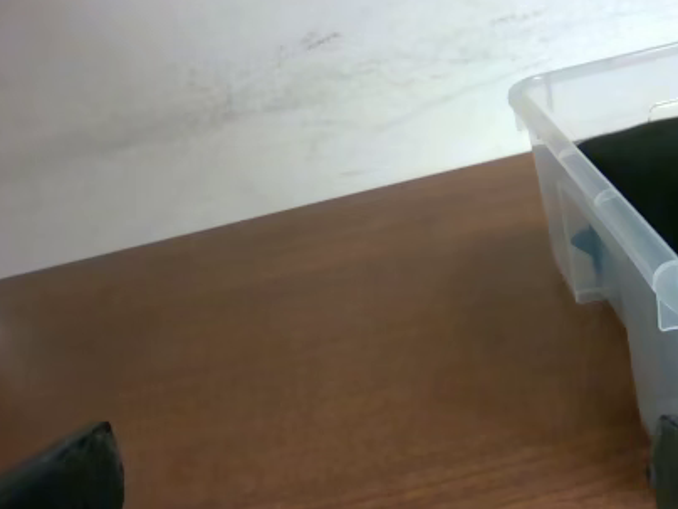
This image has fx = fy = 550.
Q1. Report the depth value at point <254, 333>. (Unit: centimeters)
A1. 45.4 centimeters

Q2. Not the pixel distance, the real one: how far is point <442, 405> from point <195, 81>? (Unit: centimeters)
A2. 43.5 centimeters

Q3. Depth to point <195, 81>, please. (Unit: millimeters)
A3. 589 millimeters

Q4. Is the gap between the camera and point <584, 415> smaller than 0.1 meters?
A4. no

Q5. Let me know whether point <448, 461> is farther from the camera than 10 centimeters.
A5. yes

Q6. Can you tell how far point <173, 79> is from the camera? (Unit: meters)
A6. 0.590 meters

